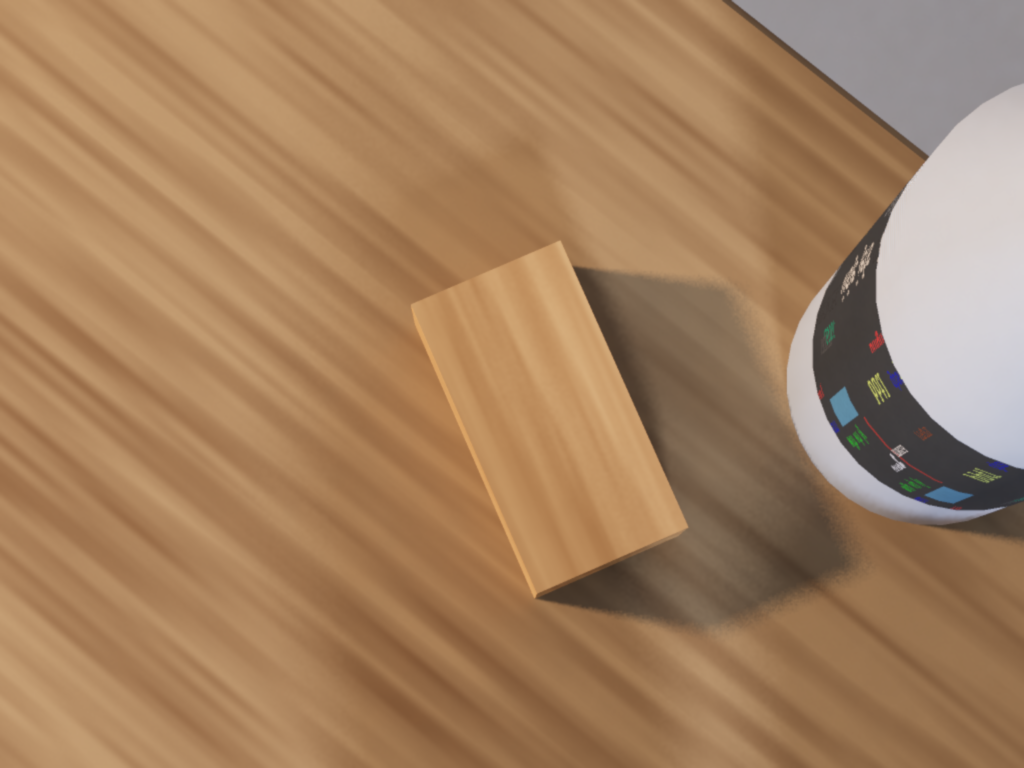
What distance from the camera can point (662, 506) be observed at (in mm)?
457

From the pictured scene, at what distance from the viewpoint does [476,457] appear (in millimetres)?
464

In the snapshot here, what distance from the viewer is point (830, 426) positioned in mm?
447

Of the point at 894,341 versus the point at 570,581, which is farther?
the point at 570,581

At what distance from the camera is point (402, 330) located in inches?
19.21

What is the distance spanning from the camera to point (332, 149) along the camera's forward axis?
1.618 feet

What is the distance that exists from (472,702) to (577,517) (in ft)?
0.162

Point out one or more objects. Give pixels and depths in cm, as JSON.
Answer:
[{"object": "block", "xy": [548, 419], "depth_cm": 45.9}]

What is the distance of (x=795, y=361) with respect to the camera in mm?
474

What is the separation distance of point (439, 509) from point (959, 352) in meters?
0.166

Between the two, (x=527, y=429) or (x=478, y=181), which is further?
(x=478, y=181)

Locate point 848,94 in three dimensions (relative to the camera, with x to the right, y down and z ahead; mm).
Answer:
(72, -62, 497)

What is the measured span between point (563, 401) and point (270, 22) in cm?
10.9

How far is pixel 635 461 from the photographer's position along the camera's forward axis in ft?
1.504

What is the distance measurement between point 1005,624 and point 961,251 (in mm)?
167

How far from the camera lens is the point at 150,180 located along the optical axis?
0.492 meters

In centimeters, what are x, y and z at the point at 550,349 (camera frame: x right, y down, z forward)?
(0.8, -0.7, 46.1)

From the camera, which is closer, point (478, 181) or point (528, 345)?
point (528, 345)
